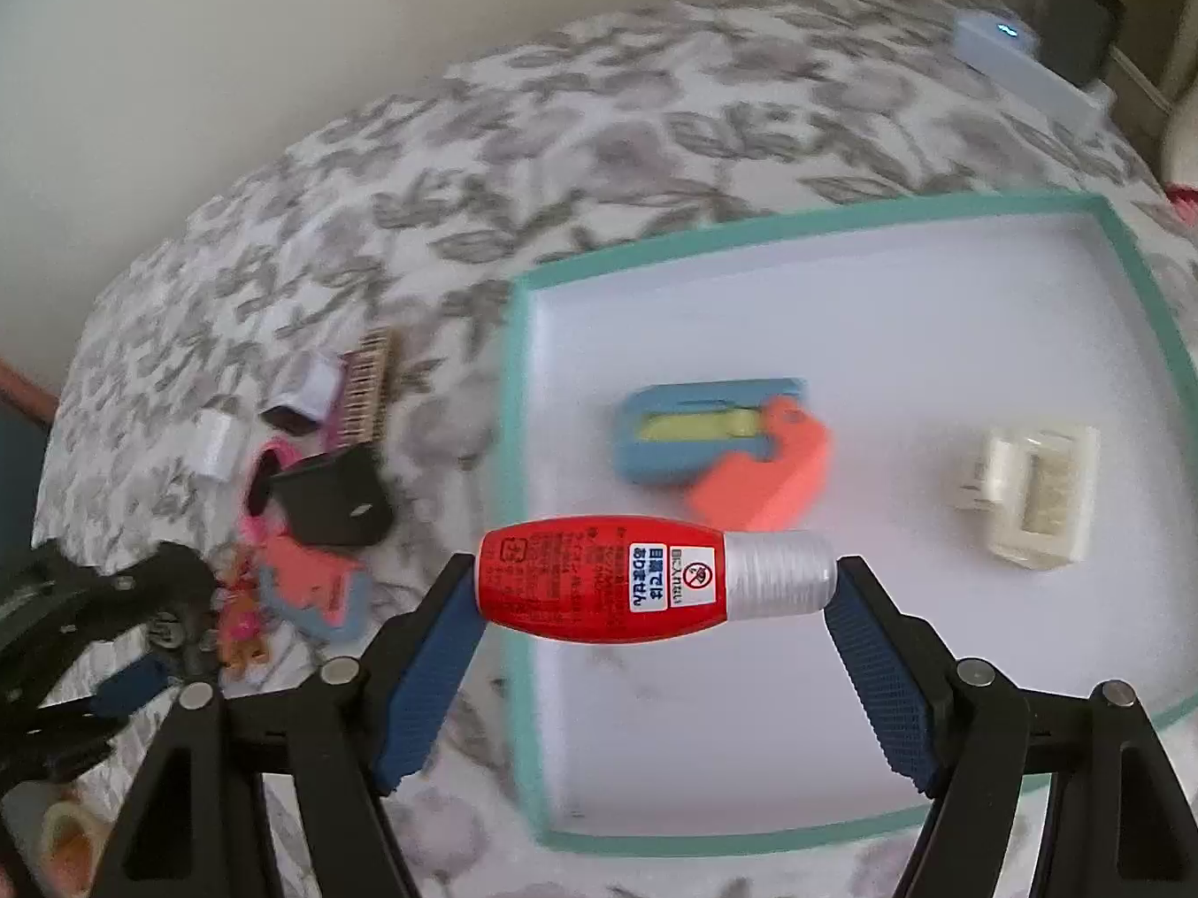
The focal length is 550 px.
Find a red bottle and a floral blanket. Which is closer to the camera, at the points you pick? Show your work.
Red bottle: at (609, 575), depth ≈ 10.7 cm
Floral blanket: at (614, 128), depth ≈ 30.7 cm
Depths: 10.7 < 30.7
Answer: red bottle
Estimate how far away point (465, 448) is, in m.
0.247
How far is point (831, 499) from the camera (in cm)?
19.9
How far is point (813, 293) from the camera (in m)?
0.233
